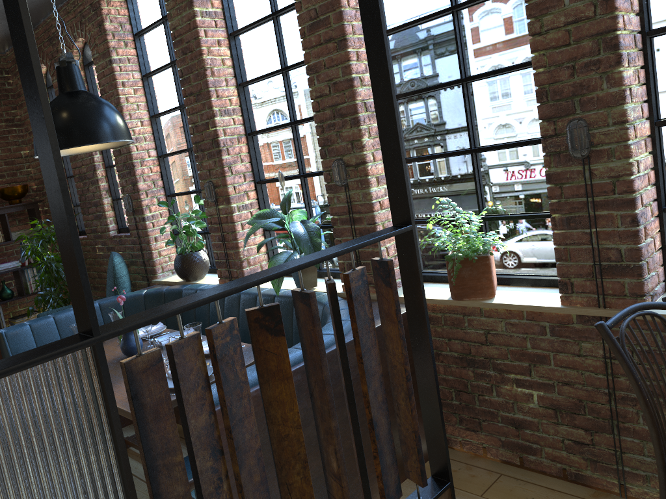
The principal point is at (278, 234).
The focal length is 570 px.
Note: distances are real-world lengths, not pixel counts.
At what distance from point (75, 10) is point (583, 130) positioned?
14.1 feet

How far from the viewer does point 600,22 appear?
2.06 m

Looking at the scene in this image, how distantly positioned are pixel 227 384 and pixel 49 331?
3509 millimetres

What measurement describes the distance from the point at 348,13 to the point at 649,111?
1.44m

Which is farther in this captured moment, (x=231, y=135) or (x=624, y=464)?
(x=231, y=135)

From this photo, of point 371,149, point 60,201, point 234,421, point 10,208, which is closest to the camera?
point 60,201

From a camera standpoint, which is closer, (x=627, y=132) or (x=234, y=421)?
(x=234, y=421)

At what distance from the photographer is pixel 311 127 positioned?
3599 mm

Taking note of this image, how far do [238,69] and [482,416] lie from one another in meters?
2.66

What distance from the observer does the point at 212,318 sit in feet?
13.0

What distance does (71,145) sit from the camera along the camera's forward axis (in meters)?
2.86

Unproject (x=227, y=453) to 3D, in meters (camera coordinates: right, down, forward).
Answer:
(-0.18, 0.79, 2.07)

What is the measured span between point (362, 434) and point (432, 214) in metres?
1.22

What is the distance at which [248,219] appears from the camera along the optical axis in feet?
13.2

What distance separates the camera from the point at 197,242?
4.69 metres

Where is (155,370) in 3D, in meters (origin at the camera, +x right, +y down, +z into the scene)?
(-0.18, 0.20, 0.83)

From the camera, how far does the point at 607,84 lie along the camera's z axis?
2.09 metres

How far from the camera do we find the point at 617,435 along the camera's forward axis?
2343 millimetres

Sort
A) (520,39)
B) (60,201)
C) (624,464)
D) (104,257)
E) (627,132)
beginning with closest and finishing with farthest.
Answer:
(60,201)
(627,132)
(624,464)
(520,39)
(104,257)

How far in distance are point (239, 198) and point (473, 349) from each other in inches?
74.3

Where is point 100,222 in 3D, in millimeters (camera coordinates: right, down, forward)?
(-1693, -116, 5449)

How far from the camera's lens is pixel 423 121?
3.01 metres

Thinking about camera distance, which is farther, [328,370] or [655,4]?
[655,4]
